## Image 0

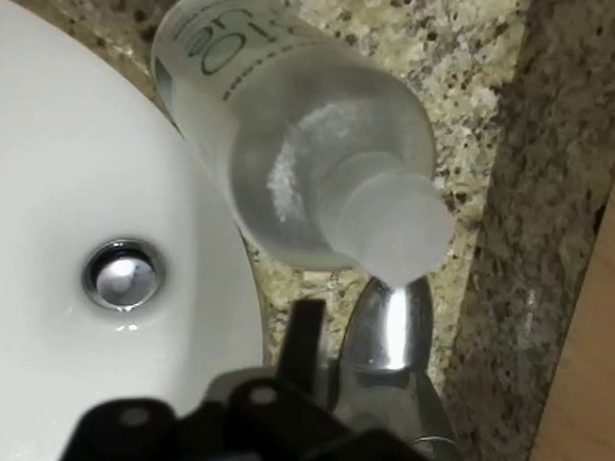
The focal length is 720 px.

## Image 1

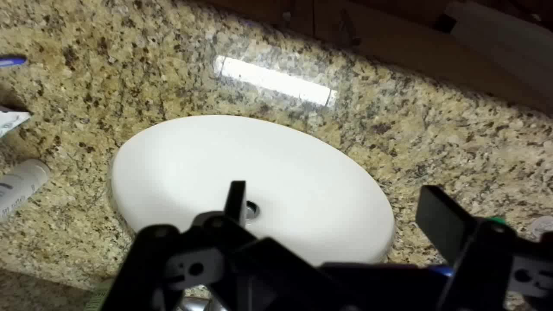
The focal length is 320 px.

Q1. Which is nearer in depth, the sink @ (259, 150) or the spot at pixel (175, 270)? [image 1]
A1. spot at pixel (175, 270)

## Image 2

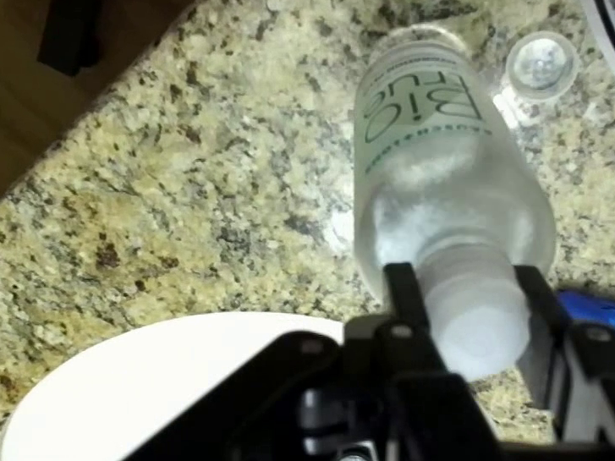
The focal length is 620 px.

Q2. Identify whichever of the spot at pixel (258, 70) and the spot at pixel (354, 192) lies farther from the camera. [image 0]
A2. spot at pixel (258, 70)

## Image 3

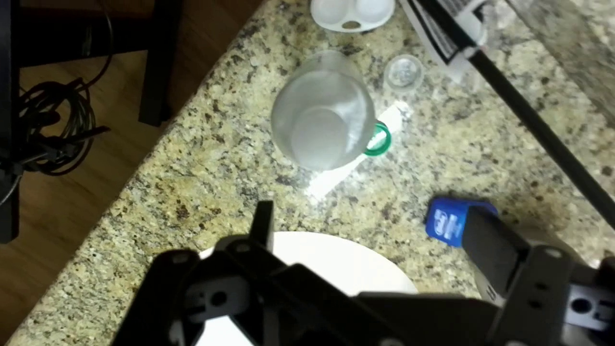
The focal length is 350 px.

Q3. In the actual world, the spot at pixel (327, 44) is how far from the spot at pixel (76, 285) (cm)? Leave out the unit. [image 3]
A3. 40

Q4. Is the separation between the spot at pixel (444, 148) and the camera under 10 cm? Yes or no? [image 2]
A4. no

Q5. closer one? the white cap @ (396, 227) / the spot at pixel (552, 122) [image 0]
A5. white cap @ (396, 227)

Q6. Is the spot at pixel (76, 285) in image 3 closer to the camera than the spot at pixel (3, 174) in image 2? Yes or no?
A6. yes

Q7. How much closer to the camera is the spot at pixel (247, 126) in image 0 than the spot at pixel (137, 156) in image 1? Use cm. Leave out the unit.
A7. 24

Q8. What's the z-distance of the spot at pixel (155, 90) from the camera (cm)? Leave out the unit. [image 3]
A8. 120

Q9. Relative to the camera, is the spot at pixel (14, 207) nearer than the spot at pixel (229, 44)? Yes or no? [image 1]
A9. no

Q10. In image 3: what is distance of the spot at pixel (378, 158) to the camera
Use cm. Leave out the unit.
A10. 33

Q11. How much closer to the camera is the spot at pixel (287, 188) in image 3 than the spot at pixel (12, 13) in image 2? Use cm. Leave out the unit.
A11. 88

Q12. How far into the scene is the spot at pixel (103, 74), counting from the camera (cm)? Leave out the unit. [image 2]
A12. 127

